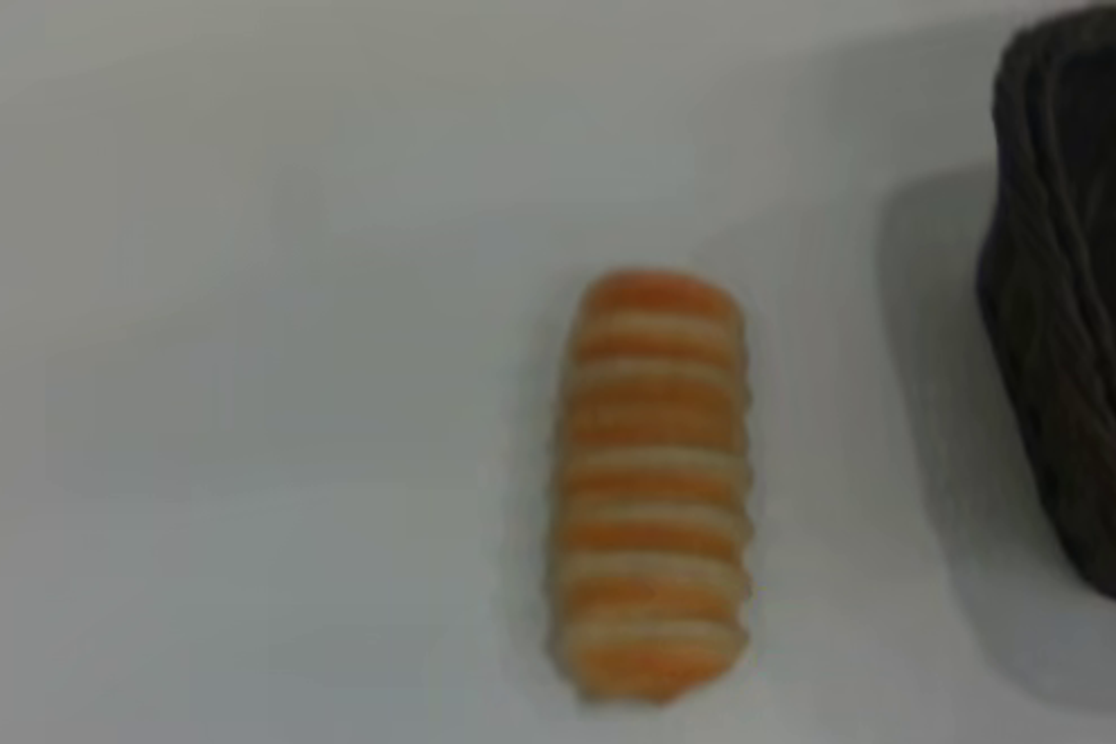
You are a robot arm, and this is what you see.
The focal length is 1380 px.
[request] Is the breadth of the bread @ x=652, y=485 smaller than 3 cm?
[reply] No
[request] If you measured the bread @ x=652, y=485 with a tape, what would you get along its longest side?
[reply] 14.7 cm
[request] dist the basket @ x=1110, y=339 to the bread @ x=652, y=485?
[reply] 14.0 cm
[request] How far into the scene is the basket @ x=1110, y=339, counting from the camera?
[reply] 40.9 cm
